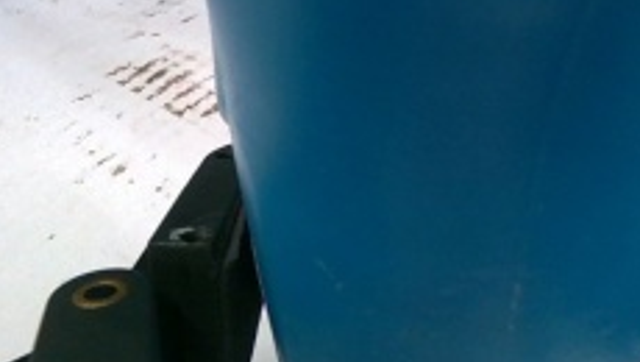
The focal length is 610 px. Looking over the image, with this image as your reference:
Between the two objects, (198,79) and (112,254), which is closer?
(112,254)

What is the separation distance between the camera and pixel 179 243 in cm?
7.6

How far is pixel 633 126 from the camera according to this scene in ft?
0.159

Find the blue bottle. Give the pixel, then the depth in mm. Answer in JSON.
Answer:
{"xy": [505, 96], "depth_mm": 46}

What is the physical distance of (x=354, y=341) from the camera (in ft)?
0.219

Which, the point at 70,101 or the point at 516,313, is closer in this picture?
the point at 516,313

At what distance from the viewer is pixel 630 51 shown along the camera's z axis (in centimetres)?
4.4

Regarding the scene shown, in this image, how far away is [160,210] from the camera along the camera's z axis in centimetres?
23.5

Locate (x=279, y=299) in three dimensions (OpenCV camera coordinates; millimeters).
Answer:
(-4, 13, 70)

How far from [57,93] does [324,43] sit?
11.27 inches

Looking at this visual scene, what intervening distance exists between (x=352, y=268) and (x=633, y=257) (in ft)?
0.094

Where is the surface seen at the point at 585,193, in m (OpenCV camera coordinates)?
(0.024, 0.001, 0.053)

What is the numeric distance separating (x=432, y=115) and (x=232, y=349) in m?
0.046

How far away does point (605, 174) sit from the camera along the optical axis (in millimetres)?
51

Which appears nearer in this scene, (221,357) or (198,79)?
(221,357)

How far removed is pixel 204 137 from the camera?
10.51 inches

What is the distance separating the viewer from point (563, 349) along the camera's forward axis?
0.066 m

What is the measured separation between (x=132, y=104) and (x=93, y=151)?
36mm
